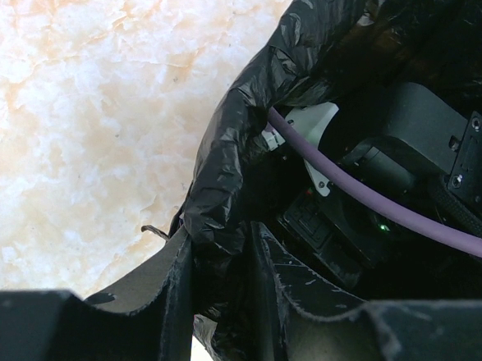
- What's the forward offset of the trash bag near (463,41) from the fingertips along the tool axis?
- Around 142 millimeters
- Identify whether the trash bag near (463,41) is left or right of the gripper in the image.
- Right
